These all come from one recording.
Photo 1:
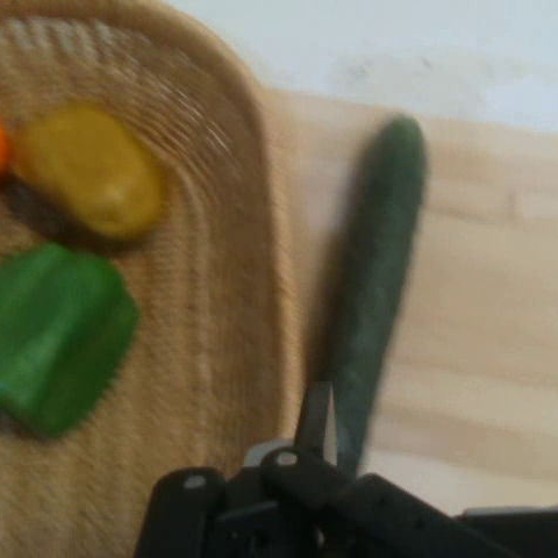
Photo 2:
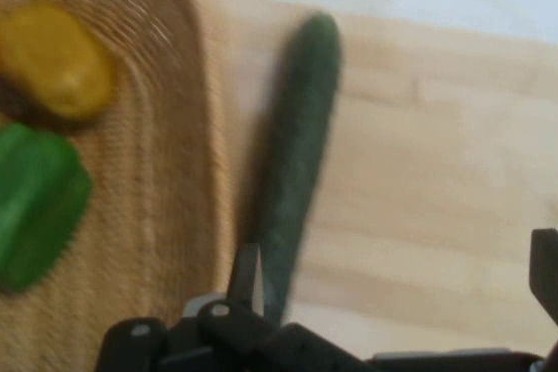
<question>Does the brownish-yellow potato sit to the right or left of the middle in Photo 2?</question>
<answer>Left</answer>
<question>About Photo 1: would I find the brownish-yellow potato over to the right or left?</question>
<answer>Left</answer>
